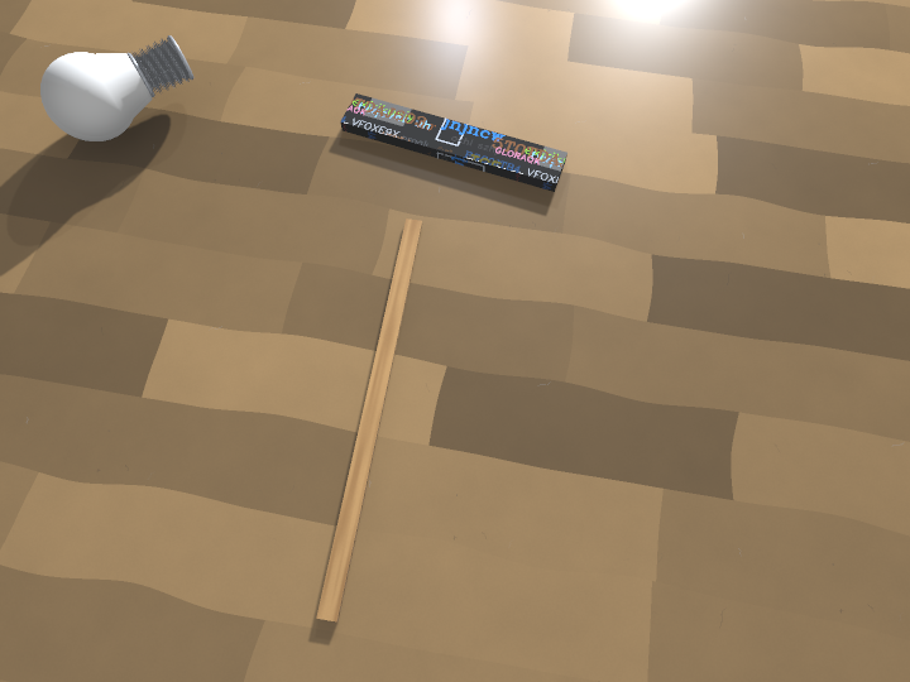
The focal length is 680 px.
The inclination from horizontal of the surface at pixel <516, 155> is 0°.
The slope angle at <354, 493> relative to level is 0°.
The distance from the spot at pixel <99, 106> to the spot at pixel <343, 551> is 26.2cm.
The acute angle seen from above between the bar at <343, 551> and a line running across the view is 81°.
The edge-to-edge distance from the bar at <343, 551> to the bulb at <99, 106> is 14.9cm.
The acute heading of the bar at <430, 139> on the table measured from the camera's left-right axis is 20°.
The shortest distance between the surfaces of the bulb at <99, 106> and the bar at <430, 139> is 8.7cm.
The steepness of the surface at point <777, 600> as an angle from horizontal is 0°.
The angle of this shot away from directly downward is 24°.
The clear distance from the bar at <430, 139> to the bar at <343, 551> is 4.4cm.
